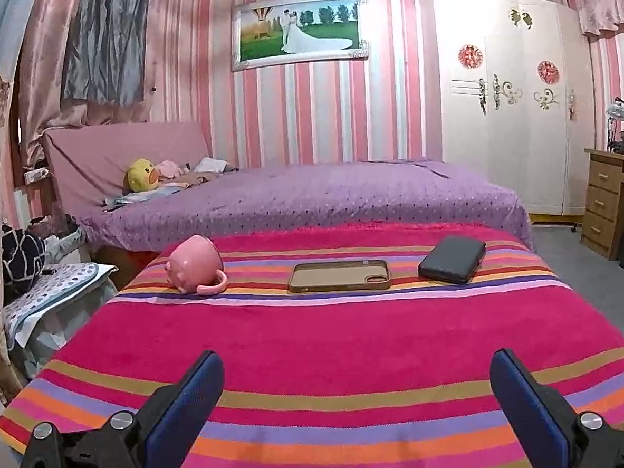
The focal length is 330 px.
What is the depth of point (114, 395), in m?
0.237
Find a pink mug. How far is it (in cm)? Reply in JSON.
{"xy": [195, 265], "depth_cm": 43.2}
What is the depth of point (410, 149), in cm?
296.8
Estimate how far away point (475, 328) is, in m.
0.343
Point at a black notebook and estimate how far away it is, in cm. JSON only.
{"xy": [456, 258], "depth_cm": 49.5}
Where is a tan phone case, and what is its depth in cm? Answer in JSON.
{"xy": [356, 275], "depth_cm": 49.1}
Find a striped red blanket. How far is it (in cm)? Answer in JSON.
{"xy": [356, 427], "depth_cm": 23.0}
